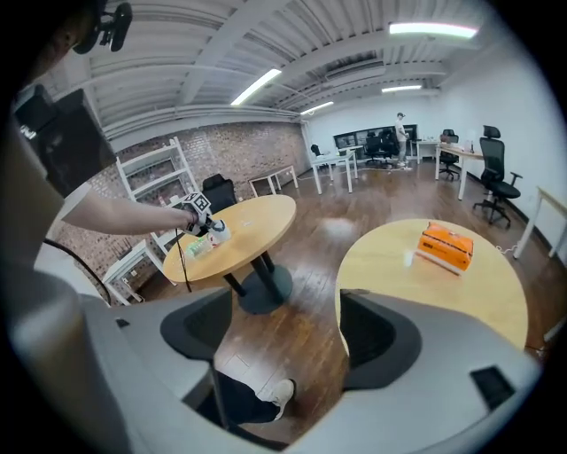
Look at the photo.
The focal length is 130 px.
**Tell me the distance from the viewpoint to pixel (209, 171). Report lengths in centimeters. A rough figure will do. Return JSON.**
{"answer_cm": 269}

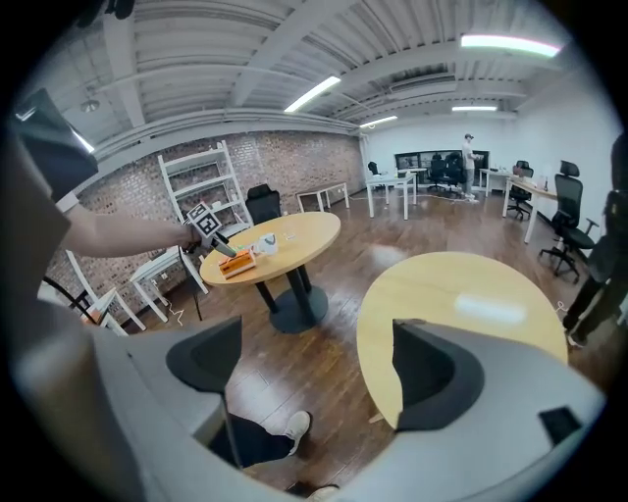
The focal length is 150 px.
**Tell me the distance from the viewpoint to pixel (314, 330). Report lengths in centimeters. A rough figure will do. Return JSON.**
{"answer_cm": 106}

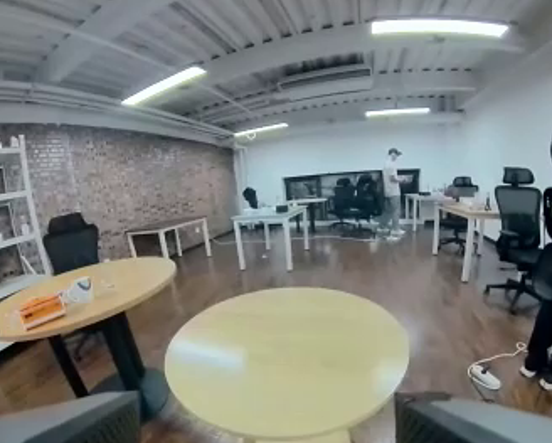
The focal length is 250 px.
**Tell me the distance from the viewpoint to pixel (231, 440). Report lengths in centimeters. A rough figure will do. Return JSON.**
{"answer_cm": 87}

